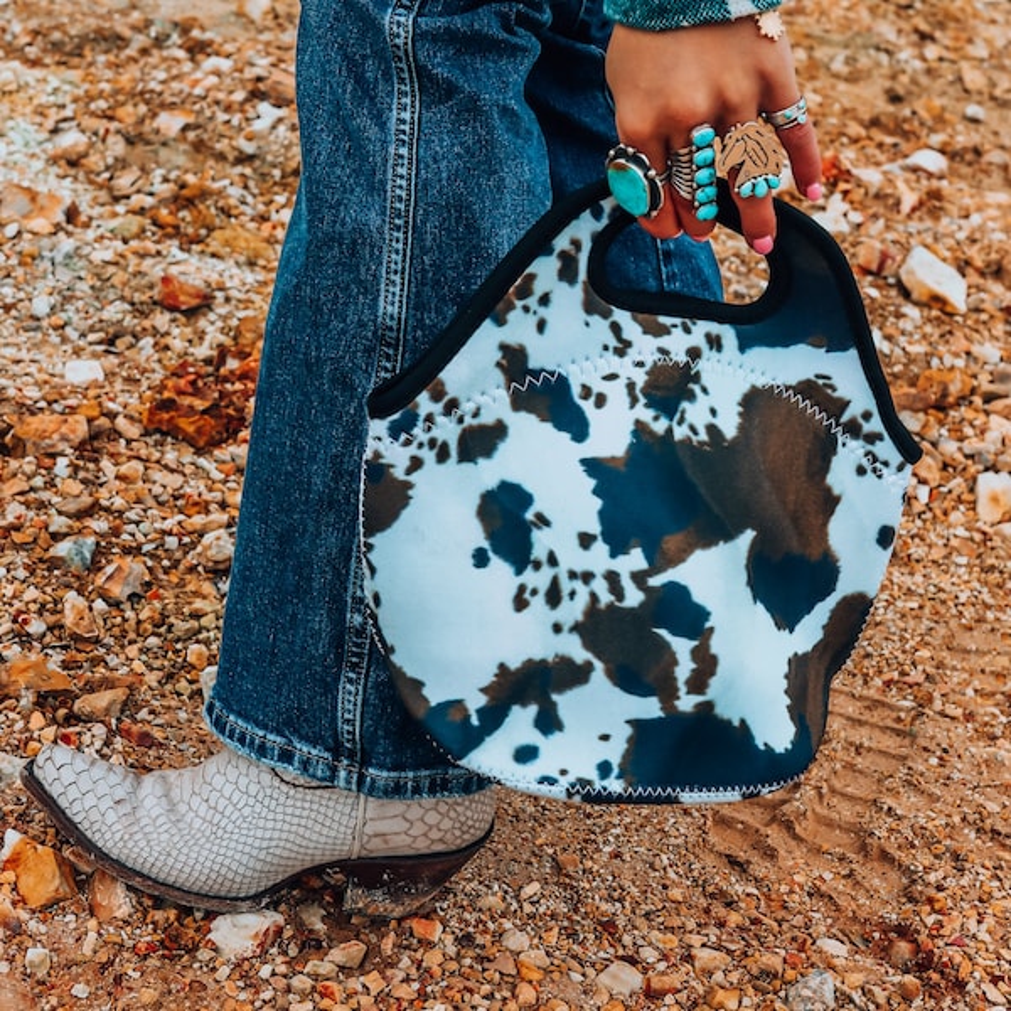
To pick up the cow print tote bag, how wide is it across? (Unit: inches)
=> 10.8
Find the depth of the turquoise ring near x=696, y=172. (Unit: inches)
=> 41.2
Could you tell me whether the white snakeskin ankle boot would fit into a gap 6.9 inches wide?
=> Yes.
